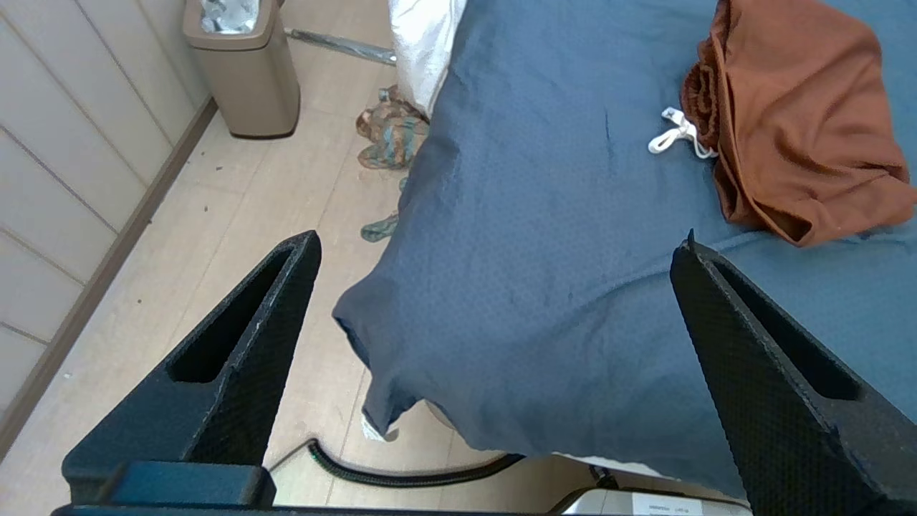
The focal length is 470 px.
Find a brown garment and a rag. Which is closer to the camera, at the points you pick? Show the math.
Brown garment: at (795, 122), depth ~ 44.7 cm
Rag: at (393, 135), depth ~ 113.8 cm
Comparison: 44.7 < 113.8
Answer: brown garment
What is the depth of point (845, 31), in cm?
49.0
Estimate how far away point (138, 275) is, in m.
0.876
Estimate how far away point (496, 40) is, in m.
0.518
